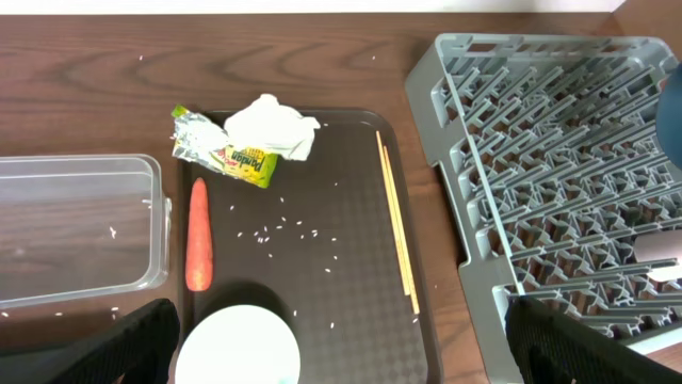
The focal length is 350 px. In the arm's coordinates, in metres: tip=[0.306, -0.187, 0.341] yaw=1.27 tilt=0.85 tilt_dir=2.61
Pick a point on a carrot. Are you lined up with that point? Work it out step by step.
Carrot: at (199, 246)
Going straight down, the gripper lands at: (268, 321)
Error right in the picture ≈ -0.083 m
Error up in the picture ≈ 0.078 m
Picture right, in the arm's axes = (cos(yaw), sin(yaw)) = (cos(1.27), sin(1.27)) = (0.296, 0.955)
Picture up, in the arm's axes = (-sin(yaw), cos(yaw)) = (-0.955, 0.296)
Move = error right × picture right + error up × picture up = -0.083 × (0.296, 0.955) + 0.078 × (-0.955, 0.296) = (-0.099, -0.056) m
Target = tip + move = (0.306, -0.187) + (-0.099, -0.056) = (0.207, -0.243) m
Length of the move = √((-0.099)² + (-0.056)²) = 0.114 m
Lined up (within 0.02 m)? 0.114 ≥ 0.02, so no
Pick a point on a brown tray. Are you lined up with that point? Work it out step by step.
Brown tray: at (377, 348)
Going straight down, the gripper lands at: (268, 321)
Error right in the picture ≈ 0.137 m
Error up in the picture ≈ -0.030 m
Picture right, in the arm's axes = (cos(yaw), sin(yaw)) = (cos(1.27), sin(1.27)) = (0.296, 0.955)
Picture up, in the arm's axes = (-sin(yaw), cos(yaw)) = (-0.955, 0.296)
Move = error right × picture right + error up × picture up = 0.137 × (0.296, 0.955) + (-0.030) × (-0.955, 0.296) = (0.069, 0.122) m
Target = tip + move = (0.306, -0.187) + (0.069, 0.122) = (0.375, -0.065) m
Length of the move = √(0.069² + 0.122²) = 0.140 m
Lined up (within 0.02 m)? 0.140 ≥ 0.02, so no
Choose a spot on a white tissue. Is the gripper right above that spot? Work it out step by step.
White tissue: at (269, 127)
Going straight down, the gripper lands at: (268, 321)
Error right in the picture ≈ -0.019 m
Error up in the picture ≈ 0.240 m
Picture right, in the arm's axes = (cos(yaw), sin(yaw)) = (cos(1.27), sin(1.27)) = (0.296, 0.955)
Picture up, in the arm's axes = (-sin(yaw), cos(yaw)) = (-0.955, 0.296)
Move = error right × picture right + error up × picture up = -0.019 × (0.296, 0.955) + 0.240 × (-0.955, 0.296) = (-0.235, 0.053) m
Target = tip + move = (0.306, -0.187) + (-0.235, 0.053) = (0.071, -0.134) m
Length of the move = √((-0.235)² + 0.053²) = 0.241 m
Lined up (within 0.02 m)? 0.241 ≥ 0.02, so no
